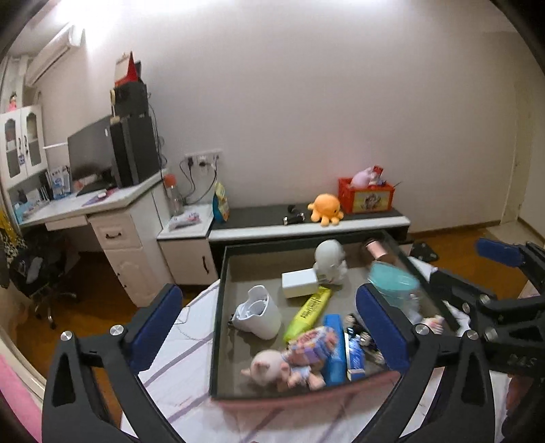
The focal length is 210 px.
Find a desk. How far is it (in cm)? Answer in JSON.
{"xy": [102, 204], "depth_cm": 76.3}
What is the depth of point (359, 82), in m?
1.009
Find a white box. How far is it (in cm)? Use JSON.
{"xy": [298, 283], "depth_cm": 29.1}
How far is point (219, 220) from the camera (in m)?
1.208
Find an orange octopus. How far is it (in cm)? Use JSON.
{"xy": [325, 208], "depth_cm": 108.6}
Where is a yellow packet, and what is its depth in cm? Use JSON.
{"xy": [308, 314], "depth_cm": 25.2}
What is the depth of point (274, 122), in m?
1.138
